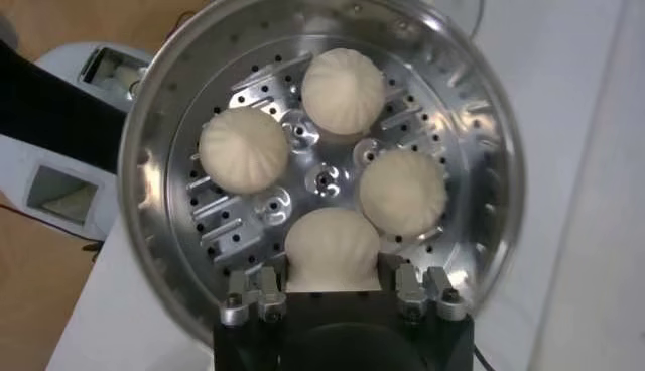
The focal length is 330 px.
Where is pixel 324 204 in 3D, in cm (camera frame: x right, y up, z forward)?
(-0.1, -1.2, 30.2)

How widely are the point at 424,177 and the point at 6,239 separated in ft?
4.711

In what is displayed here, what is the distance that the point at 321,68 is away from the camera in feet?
0.850

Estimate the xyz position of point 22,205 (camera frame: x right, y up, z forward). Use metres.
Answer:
(-0.832, -0.038, 0.905)

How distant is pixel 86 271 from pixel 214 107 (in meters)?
1.123

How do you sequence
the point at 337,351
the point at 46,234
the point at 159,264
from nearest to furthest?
1. the point at 337,351
2. the point at 159,264
3. the point at 46,234

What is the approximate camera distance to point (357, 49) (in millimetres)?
311

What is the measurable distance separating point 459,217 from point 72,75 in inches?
44.59

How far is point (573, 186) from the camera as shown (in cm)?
48.5

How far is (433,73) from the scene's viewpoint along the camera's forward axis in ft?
0.955

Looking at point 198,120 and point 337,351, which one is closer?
point 337,351

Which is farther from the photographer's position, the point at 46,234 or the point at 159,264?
the point at 46,234

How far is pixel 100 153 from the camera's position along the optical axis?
84.3cm

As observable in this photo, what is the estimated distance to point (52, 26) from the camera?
118.3 cm

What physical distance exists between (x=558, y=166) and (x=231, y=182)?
0.478m

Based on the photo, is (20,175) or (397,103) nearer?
(397,103)

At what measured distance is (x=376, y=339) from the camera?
13.5 cm

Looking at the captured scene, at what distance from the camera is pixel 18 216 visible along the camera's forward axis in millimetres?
1118

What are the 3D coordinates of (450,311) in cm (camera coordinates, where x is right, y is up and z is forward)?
(5.7, -5.4, 15.0)

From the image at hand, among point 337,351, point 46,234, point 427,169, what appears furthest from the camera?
point 46,234

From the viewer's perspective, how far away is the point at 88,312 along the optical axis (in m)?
0.417

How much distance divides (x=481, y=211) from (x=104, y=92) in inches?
42.28

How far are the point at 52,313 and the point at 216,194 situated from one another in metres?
1.198
